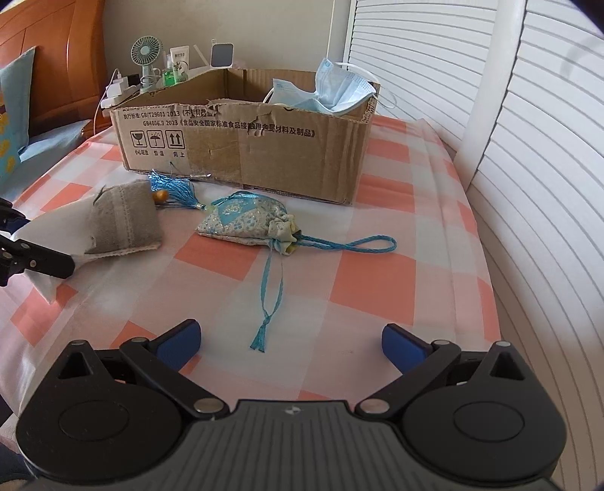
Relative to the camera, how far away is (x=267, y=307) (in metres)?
0.165

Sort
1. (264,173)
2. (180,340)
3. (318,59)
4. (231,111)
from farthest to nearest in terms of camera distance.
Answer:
1. (318,59)
2. (264,173)
3. (231,111)
4. (180,340)

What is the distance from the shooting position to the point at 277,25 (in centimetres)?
74.5

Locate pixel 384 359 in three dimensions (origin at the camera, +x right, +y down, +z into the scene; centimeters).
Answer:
(5.1, 5.5, 14.2)

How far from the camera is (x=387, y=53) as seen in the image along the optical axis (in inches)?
21.77

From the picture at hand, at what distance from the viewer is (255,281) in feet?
0.588

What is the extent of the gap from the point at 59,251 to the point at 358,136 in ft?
0.789

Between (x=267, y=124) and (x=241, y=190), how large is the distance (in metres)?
0.070

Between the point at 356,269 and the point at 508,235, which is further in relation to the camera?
the point at 508,235

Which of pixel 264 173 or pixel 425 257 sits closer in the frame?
pixel 425 257

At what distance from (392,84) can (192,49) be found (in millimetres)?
712

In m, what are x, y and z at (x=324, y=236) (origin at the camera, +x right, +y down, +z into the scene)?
(0.025, -0.017, 0.210)

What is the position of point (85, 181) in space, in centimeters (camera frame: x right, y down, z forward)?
(-24.9, -9.4, 26.5)

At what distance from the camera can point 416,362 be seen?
9.6cm

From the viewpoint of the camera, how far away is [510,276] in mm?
270

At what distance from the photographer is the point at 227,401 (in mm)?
123

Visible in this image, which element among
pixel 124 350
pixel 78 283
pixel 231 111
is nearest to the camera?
pixel 124 350

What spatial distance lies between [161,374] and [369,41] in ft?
3.035

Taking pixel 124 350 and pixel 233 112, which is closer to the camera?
pixel 124 350

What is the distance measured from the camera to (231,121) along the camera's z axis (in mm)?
201

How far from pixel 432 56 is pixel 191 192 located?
0.520 meters

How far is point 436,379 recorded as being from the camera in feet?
0.216

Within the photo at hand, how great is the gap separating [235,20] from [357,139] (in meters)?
0.948
